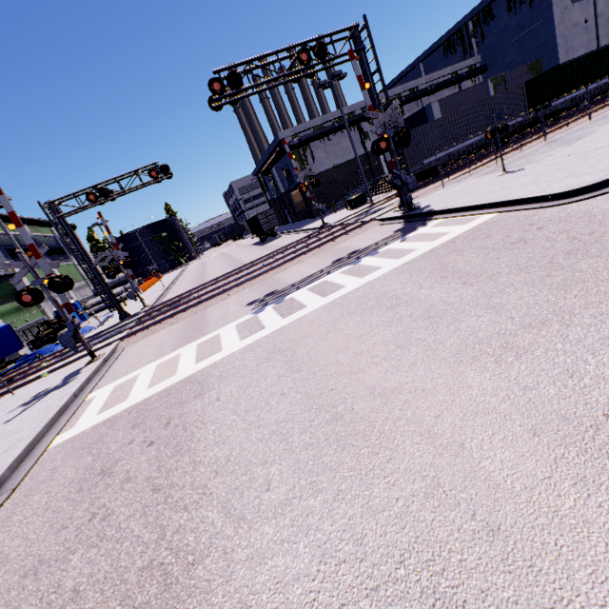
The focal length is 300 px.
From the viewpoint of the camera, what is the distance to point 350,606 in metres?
2.34

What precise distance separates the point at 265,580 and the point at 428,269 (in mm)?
7269

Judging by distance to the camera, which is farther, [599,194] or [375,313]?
[599,194]

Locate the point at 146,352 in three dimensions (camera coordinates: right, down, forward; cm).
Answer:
(-629, 191, 1209)

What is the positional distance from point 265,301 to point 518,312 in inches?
341

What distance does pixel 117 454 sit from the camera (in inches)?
229

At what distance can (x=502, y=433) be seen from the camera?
312cm

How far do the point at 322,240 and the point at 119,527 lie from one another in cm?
1742

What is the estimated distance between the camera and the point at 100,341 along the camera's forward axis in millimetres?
16953

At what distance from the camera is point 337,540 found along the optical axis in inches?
111

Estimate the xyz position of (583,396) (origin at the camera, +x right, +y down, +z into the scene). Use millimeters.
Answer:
(2873, 945, 3133)

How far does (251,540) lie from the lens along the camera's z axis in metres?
3.16

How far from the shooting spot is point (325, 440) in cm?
401

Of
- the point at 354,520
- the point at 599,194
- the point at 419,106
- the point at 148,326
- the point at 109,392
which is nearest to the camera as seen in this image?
the point at 354,520

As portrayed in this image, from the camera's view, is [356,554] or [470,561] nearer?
[470,561]

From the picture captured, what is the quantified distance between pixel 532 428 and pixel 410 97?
46.8 meters

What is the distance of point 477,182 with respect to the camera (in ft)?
51.1

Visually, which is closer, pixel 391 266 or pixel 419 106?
pixel 391 266

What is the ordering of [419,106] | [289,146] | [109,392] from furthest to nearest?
[419,106] → [289,146] → [109,392]

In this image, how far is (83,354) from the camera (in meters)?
15.0

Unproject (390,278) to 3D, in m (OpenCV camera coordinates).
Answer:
(2.43, -0.74, 8.61)

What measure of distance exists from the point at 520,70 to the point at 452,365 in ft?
157

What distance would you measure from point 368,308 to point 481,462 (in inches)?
181
